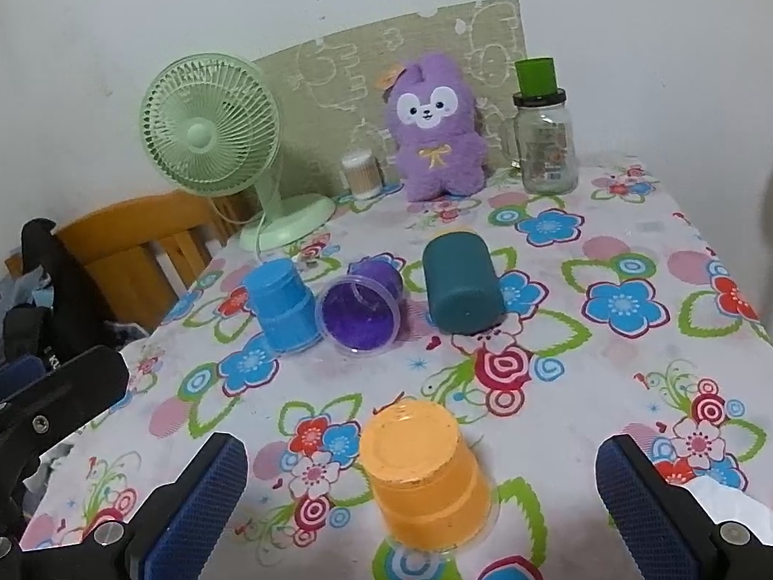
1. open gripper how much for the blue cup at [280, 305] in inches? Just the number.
2.3
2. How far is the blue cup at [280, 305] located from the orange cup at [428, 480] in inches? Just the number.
10.2
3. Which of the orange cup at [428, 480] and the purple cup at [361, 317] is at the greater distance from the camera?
purple cup
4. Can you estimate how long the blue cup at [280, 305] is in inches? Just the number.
3.8
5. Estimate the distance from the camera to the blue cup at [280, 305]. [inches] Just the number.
16.0
